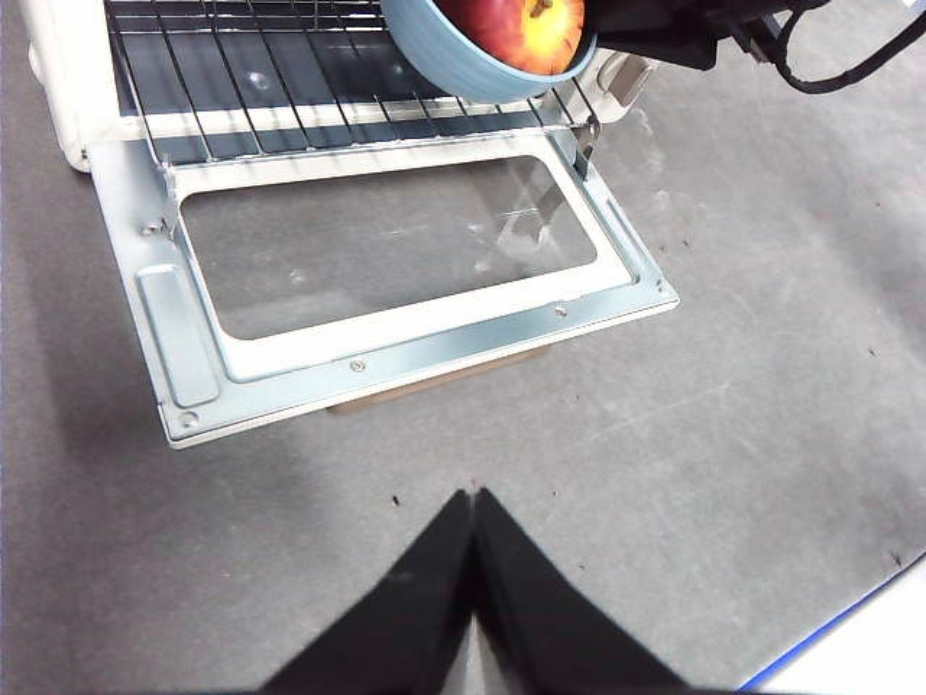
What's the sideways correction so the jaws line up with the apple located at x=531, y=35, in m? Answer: About 0.027 meters to the right, I think.
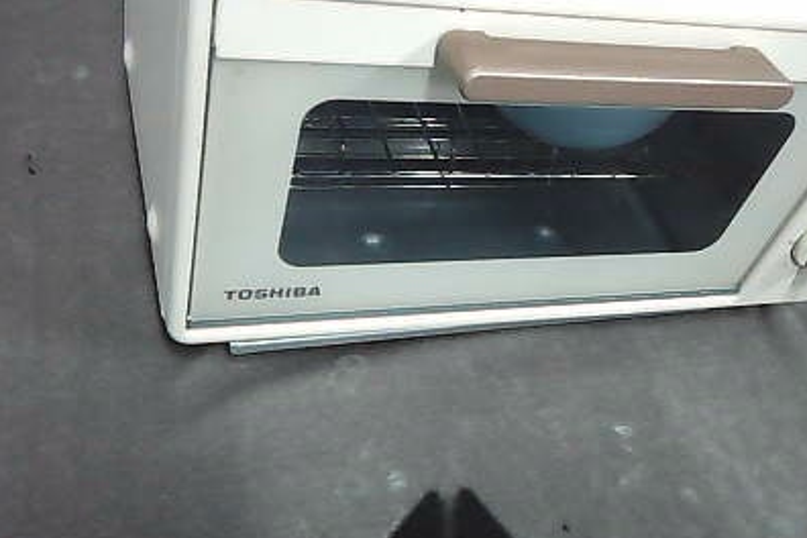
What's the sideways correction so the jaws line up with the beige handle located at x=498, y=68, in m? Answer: About 0.014 meters to the right, I think.
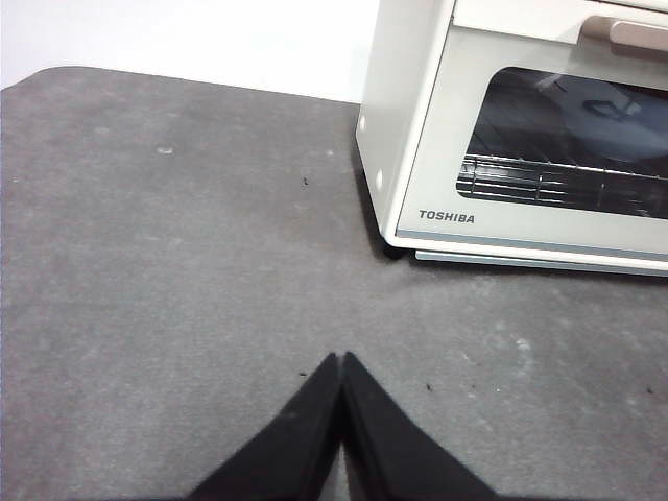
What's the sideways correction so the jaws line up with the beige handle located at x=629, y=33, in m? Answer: About 0.148 meters to the right, I think.
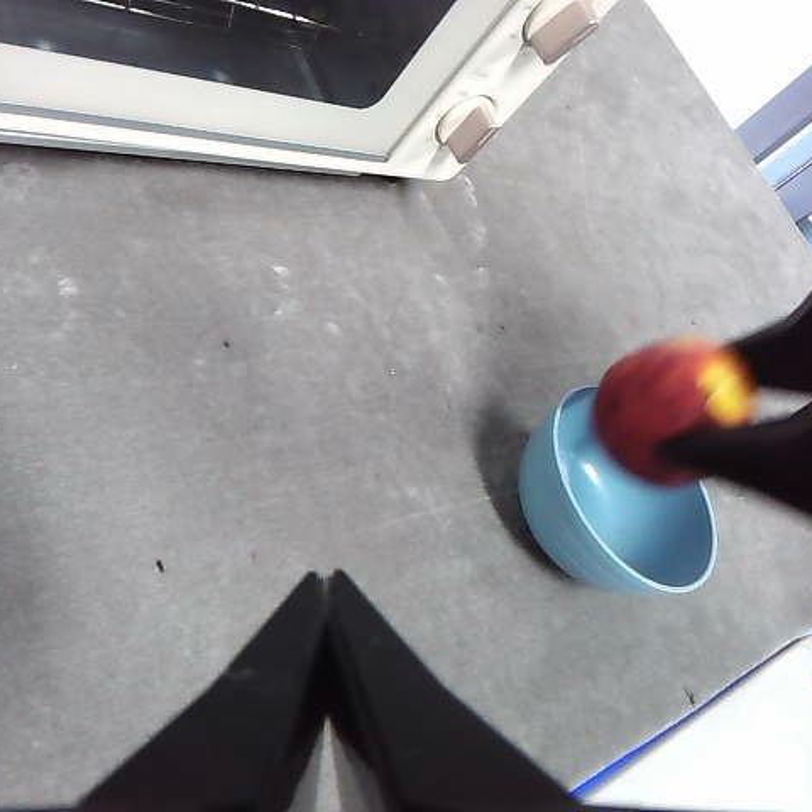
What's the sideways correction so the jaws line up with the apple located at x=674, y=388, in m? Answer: About 0.149 meters to the right, I think.
